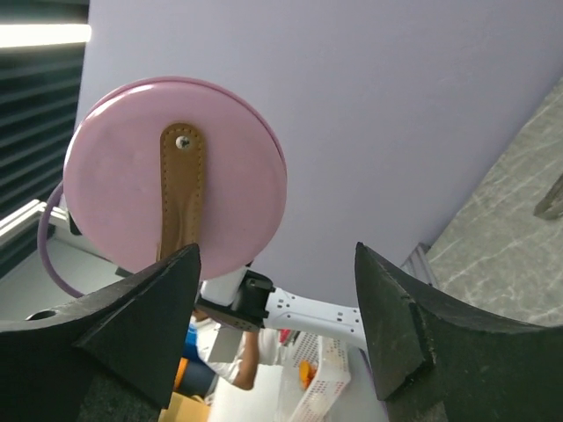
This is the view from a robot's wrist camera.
Query: Would moving the gripper 6.1 centimetres in its pointing direction leave it still before the tan strap at (182, 142)?
[1] No
[2] Yes
Result: 1
Query: Would moving the gripper 1 centimetre in its pointing direction leave it still before the pink lid?
[1] No
[2] Yes
Result: 2
Query: For the next grasp on the pink lid, shift left or shift right?
[1] right
[2] left
Result: 2
Query: need to line the fingers up with the tan strap at (182, 142), which way, left or right?
[1] right
[2] left
Result: 2
